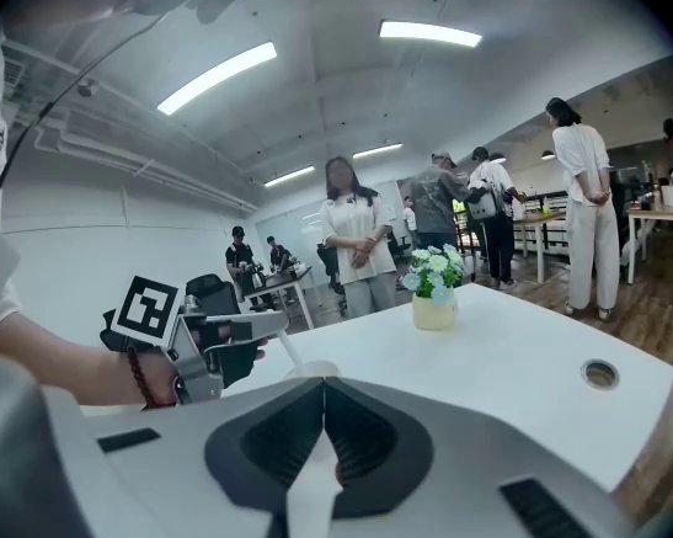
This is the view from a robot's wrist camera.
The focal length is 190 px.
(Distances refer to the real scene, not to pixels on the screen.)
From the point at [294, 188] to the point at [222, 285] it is 4.09 m.
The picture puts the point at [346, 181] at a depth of 1.25 m.
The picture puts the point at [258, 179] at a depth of 4.68 m.
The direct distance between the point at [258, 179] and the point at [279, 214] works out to 1.22 m.
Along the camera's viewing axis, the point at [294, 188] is 4.80 m out.
